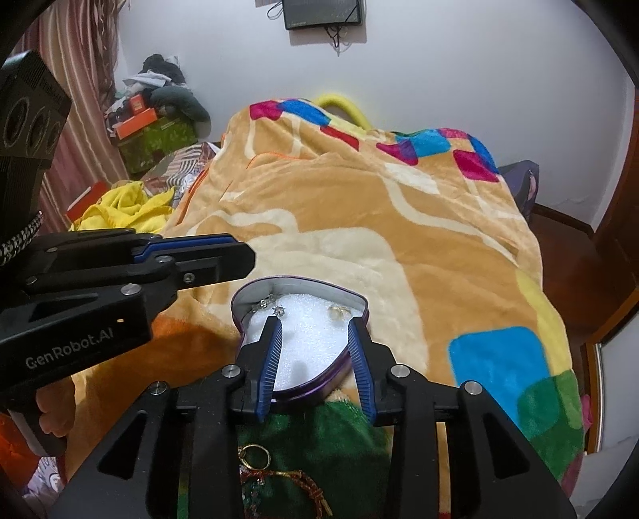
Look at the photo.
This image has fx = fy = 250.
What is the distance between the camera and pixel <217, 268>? 106 millimetres
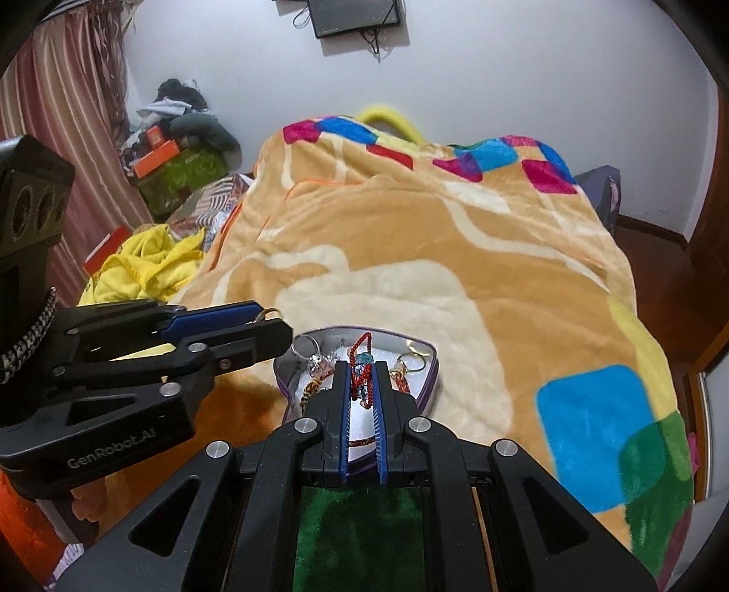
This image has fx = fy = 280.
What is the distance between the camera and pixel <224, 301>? 256 millimetres
